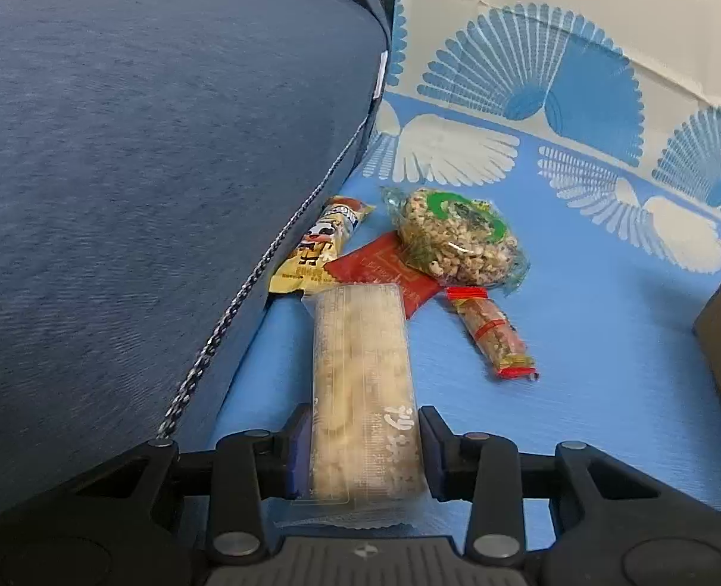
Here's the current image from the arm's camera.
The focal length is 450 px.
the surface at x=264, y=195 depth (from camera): 18.9 cm
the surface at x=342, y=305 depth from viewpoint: 16.5 cm
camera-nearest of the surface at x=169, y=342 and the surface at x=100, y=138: The surface at x=100, y=138
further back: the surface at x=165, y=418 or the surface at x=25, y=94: The surface at x=165, y=418
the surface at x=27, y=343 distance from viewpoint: 6.9 cm
